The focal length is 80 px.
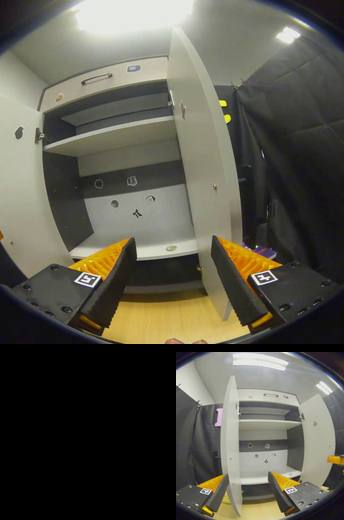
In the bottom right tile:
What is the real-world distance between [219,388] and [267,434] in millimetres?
2407

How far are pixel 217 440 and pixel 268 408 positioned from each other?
0.705 meters

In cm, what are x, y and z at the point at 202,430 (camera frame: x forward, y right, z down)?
(73.9, -72.7, -8.8)

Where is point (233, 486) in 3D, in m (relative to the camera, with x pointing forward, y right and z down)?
(0.176, -0.077, 0.186)

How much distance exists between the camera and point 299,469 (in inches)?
19.70

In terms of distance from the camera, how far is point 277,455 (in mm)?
712

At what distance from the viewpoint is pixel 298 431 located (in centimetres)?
57.1

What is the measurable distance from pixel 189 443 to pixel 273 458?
103.4 cm

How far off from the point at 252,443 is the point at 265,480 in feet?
1.254

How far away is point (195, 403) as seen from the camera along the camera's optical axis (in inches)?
35.47

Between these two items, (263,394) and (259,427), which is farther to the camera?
(259,427)

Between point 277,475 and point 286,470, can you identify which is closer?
point 277,475

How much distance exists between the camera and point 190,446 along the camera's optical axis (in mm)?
627

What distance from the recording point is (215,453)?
0.721m

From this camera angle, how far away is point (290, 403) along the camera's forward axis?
52.8cm

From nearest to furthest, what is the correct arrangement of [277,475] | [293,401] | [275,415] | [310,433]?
[277,475]
[310,433]
[293,401]
[275,415]

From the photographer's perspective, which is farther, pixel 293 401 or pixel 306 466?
pixel 293 401

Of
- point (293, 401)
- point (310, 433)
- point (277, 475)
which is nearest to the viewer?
point (277, 475)

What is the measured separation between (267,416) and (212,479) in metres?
0.737

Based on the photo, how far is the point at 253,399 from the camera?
476 millimetres

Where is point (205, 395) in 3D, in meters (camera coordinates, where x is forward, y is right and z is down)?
(1.627, -1.732, -1.569)

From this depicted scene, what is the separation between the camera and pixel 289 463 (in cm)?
65.6

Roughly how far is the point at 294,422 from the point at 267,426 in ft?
0.725
